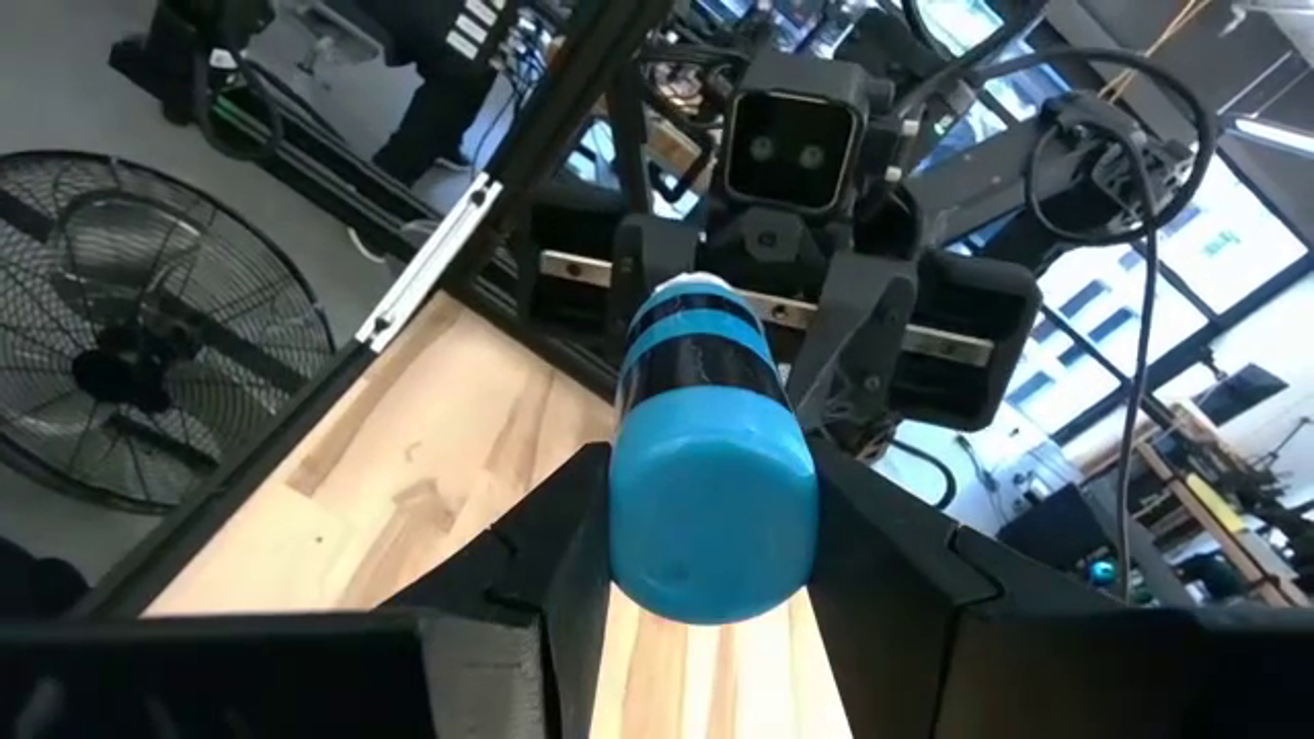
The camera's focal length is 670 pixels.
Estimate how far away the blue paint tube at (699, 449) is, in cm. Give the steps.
Actual size: about 2.7 cm
Edges: (612, 449), (807, 449)
Size in the image = 807 - 612 = 195 px
Distance from the camera = focal length * actual size / size in the image = 670 * 2.7 / 195 = 9.3 cm
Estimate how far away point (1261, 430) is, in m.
3.246
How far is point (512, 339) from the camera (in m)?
0.560
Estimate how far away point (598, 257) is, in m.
0.256
